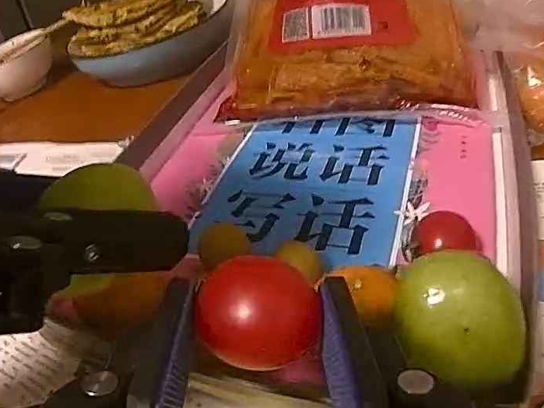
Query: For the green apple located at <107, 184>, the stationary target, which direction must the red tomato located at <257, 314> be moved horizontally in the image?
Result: Left.
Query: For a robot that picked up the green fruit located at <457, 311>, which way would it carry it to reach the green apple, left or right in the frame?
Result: Left.
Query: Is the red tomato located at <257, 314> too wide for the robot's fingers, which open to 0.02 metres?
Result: Yep.
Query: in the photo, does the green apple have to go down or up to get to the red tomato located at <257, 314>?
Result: Down.
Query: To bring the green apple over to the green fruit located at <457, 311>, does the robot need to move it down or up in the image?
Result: Down.
